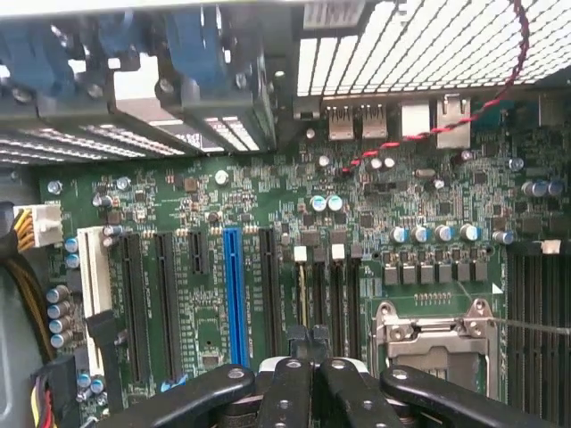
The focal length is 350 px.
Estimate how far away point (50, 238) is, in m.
0.200
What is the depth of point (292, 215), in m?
0.207
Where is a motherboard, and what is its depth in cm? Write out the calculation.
Pixel: (212, 253)
Edge pixels: (50, 262), (506, 257)
Apparent size = √((506 - 50)² + (262 - 257)²) = 456 px
Actual size ≈ 27.4 cm
Distance = focal length × actual size / apparent size = 350 × 27.4 / 456 = 21.0 cm
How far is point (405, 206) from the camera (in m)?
0.206
